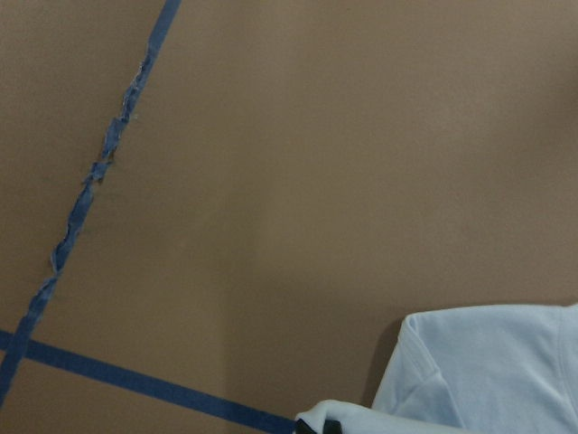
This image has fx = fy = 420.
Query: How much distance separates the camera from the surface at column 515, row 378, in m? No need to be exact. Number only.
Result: 0.26
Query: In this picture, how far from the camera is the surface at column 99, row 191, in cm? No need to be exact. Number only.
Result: 26
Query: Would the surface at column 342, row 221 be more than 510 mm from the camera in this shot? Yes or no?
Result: No.
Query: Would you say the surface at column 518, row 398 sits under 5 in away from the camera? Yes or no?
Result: No.
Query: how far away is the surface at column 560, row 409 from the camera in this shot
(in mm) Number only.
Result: 259
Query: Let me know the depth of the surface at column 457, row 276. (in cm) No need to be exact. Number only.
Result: 28
